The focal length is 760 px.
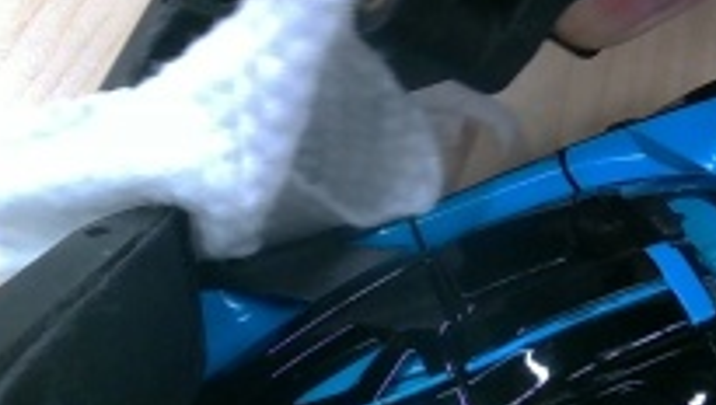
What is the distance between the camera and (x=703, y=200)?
0.340ft

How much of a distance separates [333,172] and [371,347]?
0.073ft

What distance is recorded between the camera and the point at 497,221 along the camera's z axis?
10.3cm

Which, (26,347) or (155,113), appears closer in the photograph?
(26,347)

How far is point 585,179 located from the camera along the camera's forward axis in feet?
0.359

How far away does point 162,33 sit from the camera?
11.7 cm

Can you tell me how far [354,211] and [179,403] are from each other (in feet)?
0.109

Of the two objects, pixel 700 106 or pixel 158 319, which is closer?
pixel 158 319

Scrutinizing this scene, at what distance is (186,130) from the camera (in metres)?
0.087

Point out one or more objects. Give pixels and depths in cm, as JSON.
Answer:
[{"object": "wipe", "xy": [242, 134], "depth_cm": 8.6}]

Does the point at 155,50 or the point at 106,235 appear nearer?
the point at 106,235

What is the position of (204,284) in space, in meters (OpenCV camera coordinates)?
(-0.018, 0.010, 0.098)

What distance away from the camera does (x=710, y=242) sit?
10.0 centimetres

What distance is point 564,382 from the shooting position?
0.083m

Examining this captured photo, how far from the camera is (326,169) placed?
0.096 metres

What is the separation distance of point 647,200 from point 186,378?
0.064 m

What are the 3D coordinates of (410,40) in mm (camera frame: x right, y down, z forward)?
(6, -17, 79)

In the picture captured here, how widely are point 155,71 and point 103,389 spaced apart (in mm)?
62
